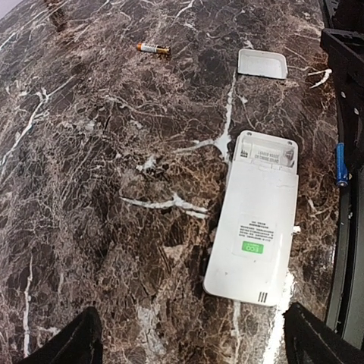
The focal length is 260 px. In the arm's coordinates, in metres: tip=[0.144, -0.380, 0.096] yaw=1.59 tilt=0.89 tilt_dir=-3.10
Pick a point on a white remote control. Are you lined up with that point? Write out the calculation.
White remote control: at (255, 220)
Spot straight below the gripper: (196, 314)
Error right in the image ≈ 0.043 m
Error up in the image ≈ 0.063 m
Image right, in the arm's axes = (cos(yaw), sin(yaw)) = (cos(1.59), sin(1.59)) = (-0.019, 1.000)
Image up, in the arm's axes = (-sin(yaw), cos(yaw)) = (-1.000, -0.019)
Move = error right × image right + error up × image up = 0.043 × (-0.019, 1.000) + 0.063 × (-1.000, -0.019) = (-0.064, 0.042) m
New position = tip + move = (0.144, -0.380) + (-0.064, 0.042) = (0.080, -0.338) m
Distance to move = √((-0.064)² + 0.042²) = 0.077 m
Lined up (within 0.02 m)? 0.077 ≥ 0.02, so no
